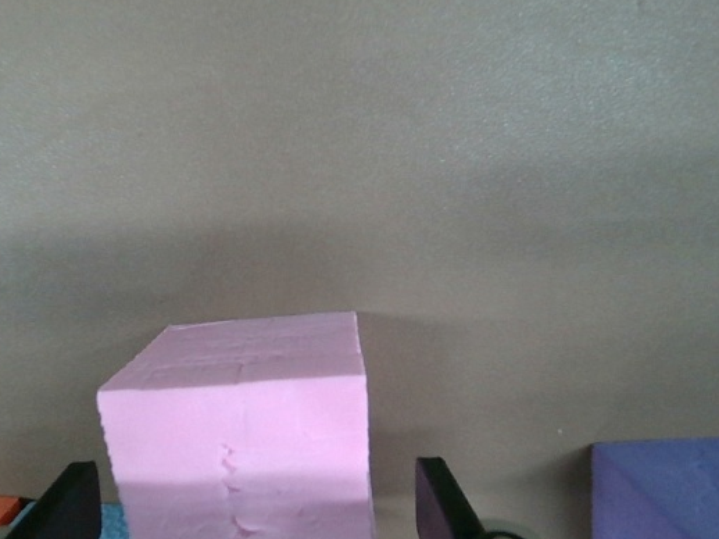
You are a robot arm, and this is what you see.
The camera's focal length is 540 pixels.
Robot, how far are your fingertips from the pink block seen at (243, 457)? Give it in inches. Looks like 1.7 in.
